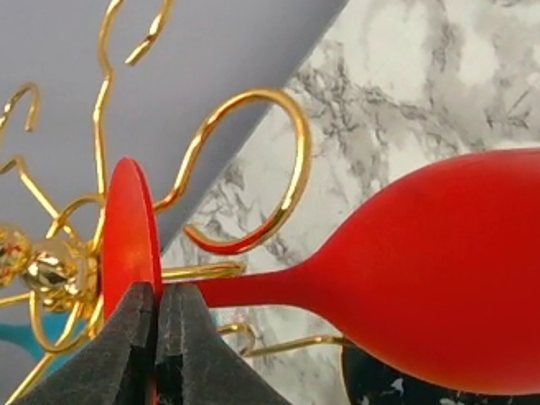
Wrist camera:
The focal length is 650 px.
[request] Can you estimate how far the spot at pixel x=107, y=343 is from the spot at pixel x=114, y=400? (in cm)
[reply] Roughly 2.4 centimetres in a straight line.
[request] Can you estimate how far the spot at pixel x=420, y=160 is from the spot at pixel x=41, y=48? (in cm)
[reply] Roughly 33.3 centimetres in a straight line.
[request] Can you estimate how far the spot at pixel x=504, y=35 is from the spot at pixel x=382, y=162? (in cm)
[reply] Roughly 12.7 centimetres in a straight line.
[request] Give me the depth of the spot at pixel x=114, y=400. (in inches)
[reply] The depth is 3.1 inches.
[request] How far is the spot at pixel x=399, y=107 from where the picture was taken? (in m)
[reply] Depth: 0.542 metres.
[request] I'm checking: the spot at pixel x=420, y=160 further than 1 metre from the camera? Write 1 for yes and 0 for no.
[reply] 0
